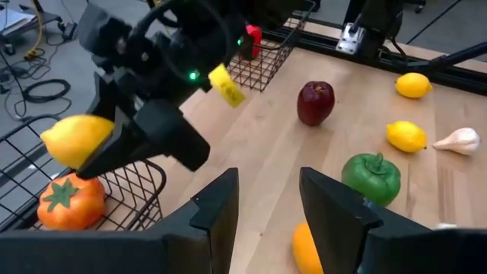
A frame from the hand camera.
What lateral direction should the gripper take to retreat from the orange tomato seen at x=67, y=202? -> right
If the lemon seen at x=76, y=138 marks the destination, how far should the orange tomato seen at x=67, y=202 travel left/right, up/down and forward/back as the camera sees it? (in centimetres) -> 8cm to the right, 8cm up, 10cm back
